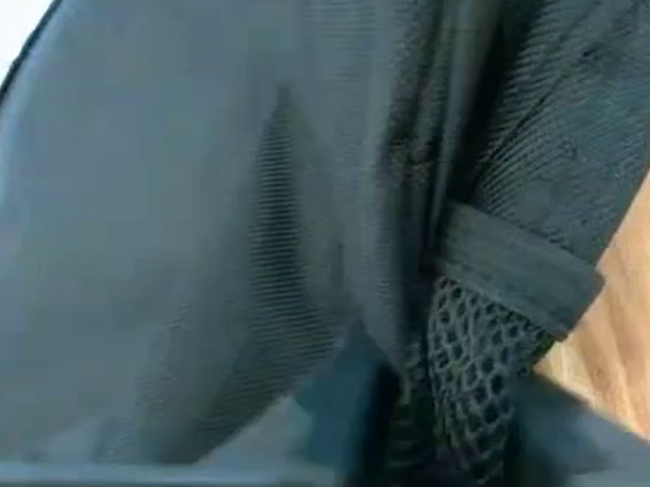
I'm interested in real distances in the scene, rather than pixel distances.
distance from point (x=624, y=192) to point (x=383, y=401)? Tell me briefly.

Straight-line distance, point (x=624, y=192) to point (x=383, y=401): 46 mm.

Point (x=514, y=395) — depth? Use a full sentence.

Point (x=514, y=395) sits 74 mm from the camera.

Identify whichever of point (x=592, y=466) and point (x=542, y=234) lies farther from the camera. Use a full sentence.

Between point (x=542, y=234) and point (x=592, y=466), the one that lies farther from the camera is point (x=542, y=234).

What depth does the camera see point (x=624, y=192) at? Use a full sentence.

Looking through the camera, point (x=624, y=192) is about 77 mm away.

